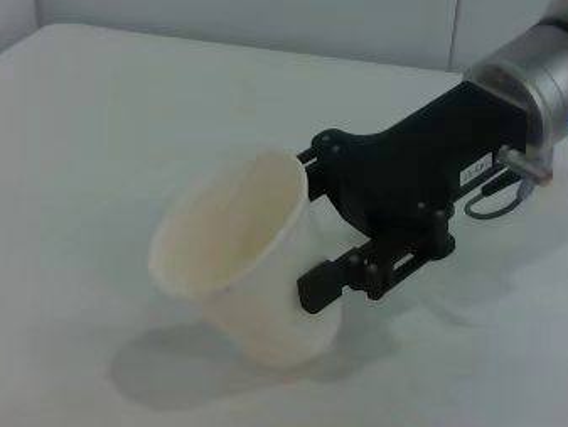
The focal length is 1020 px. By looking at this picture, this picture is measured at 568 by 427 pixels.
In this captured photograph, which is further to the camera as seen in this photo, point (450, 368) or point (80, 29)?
point (80, 29)

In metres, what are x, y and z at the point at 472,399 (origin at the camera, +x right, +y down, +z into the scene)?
(0.088, 0.087, 0.482)

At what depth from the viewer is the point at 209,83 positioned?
0.850m

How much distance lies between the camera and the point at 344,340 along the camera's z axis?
0.517 metres

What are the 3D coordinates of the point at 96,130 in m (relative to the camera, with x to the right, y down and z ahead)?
(-0.135, -0.060, 0.738)

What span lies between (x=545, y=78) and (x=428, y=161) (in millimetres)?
68

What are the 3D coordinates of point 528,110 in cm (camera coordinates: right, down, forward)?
(11.0, -4.6, 47.1)

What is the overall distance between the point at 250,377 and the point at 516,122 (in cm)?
16.9

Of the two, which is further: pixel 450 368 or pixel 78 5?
pixel 78 5

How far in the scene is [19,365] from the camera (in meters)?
0.472

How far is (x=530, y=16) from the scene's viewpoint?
2.965ft

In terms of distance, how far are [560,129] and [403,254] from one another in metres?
0.097

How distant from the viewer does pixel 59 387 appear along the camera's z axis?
0.460m

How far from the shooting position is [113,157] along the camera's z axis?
697 mm

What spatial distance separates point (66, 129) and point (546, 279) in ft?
1.153

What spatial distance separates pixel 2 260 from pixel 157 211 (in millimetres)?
108

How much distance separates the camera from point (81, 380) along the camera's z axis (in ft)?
1.527

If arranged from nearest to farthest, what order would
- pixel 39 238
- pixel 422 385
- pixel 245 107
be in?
1. pixel 422 385
2. pixel 39 238
3. pixel 245 107

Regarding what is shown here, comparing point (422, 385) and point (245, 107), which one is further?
point (245, 107)

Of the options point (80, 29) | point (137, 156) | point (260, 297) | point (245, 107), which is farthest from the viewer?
point (80, 29)

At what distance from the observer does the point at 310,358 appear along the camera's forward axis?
1.630ft

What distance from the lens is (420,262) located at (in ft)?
1.511

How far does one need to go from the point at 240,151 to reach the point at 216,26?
0.259 meters
